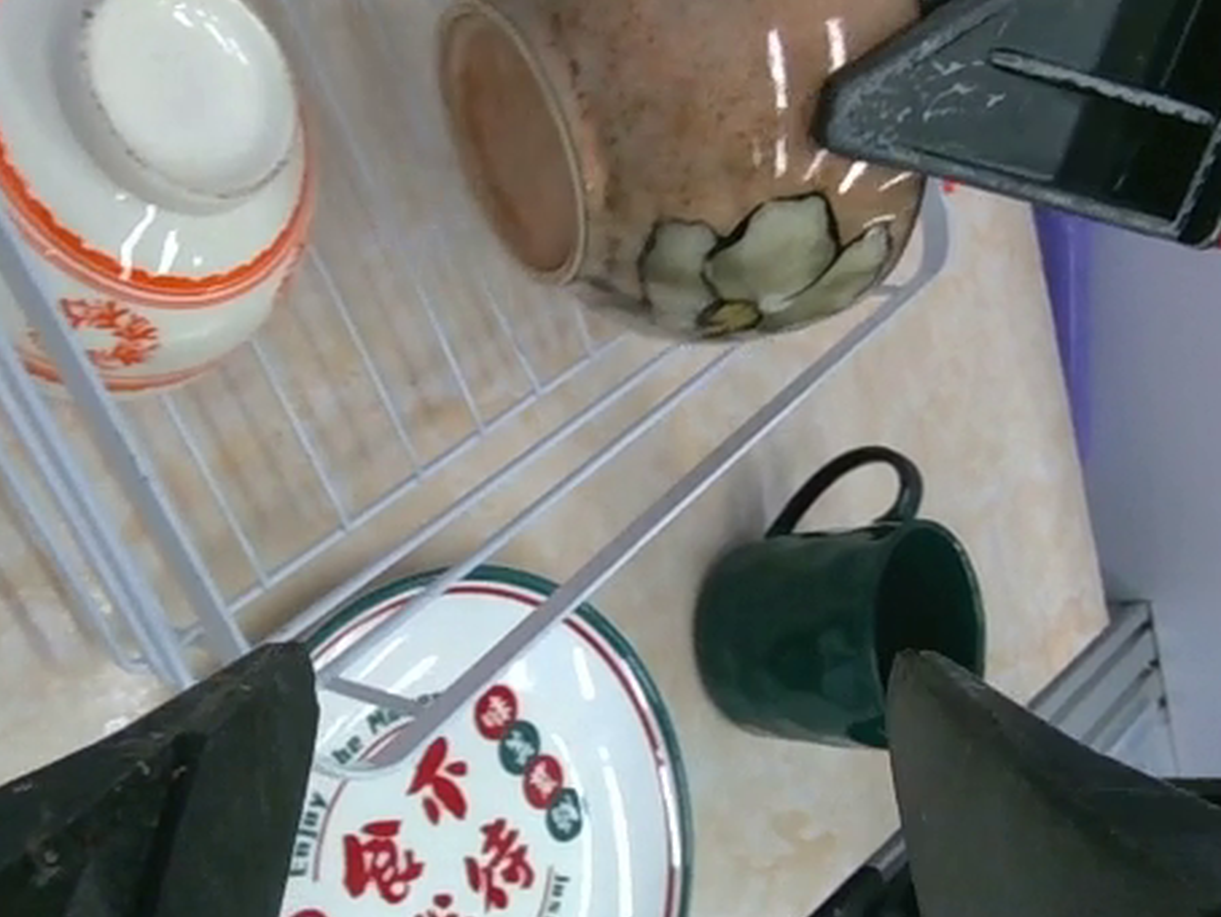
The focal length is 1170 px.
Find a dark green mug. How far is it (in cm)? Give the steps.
Location: (837, 598)
Edges: (718, 707), (950, 533)
Span in the image = sqrt((950 - 718)^2 + (707 - 533)^2) = 290 px
Actual span: about 11.5 cm
Distance = focal length * actual span / span in the image = 1170 * 11.5 / 290 = 46.4 cm
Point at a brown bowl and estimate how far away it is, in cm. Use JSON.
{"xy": [662, 6], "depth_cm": 21.7}
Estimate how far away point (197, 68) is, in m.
0.238
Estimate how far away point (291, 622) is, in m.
0.336
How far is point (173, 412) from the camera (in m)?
0.321
